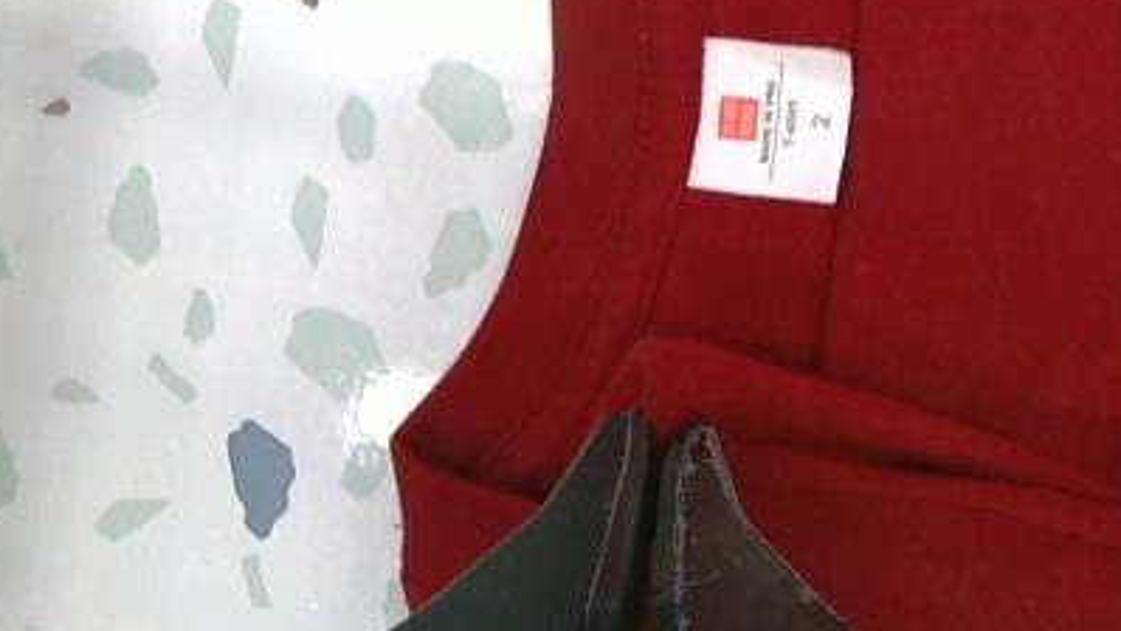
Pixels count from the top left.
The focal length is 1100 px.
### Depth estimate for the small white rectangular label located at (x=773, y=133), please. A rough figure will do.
0.18 metres.

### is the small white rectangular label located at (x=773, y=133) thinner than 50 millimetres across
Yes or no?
Yes.

